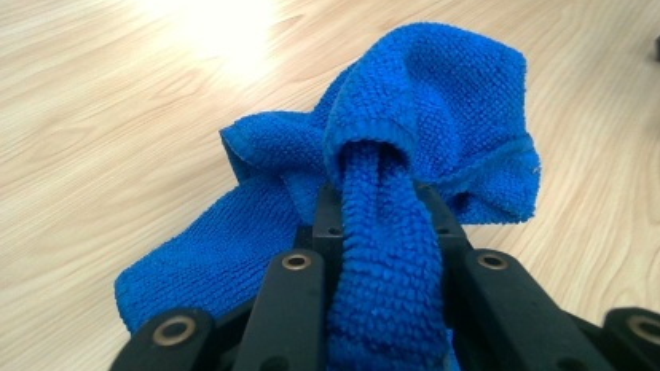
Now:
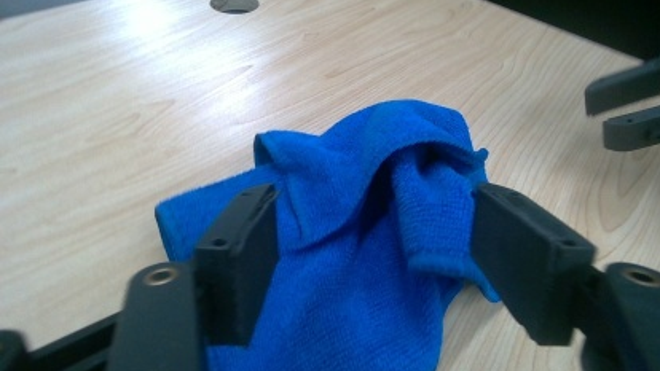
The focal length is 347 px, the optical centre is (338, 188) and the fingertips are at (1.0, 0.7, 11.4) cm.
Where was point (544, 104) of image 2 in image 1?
[606, 58]
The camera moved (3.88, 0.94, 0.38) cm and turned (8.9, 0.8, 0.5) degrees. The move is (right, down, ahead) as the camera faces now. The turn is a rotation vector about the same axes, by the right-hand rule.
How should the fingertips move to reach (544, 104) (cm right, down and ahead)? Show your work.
Match in image 1: (606, 58)
Lens distortion: small
Corrected for the turn = (606, 58) rotated by (-8.9, -0.8, -0.5) degrees = (586, 115)
Parallax in x = 586 - 544 = 42 px
Pixels from centre = 586 - 338 = 248 px
Depth = (focal length * move right - pixels from centre * move ahead) / parallax = (347 * 3.88 - 248 * 0.38) / 42 = (1346.36 - 94.24) / 42 = 1252.12 / 42 = 29.8 cm
Right of the camera ~ 17.9 cm
Down from the camera ~ -7.3 cm
From the fingertips = (right, down, depth) - fingertips = (17.9, -7.3, 29.8) - (1.0, 0.7, 11.4) = (16.9, -8.0, 18.4) cm
If I closed now, would that point be between the fingertips? no
